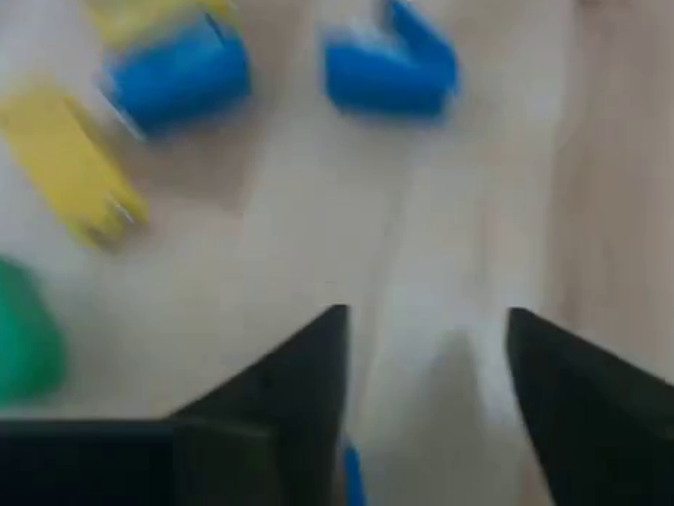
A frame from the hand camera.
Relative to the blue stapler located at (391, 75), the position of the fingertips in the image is lower.
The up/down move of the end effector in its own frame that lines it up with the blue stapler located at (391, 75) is 0.053 m up.
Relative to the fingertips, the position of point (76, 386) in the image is lower.
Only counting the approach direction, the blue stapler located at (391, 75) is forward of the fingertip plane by 0.046 m.
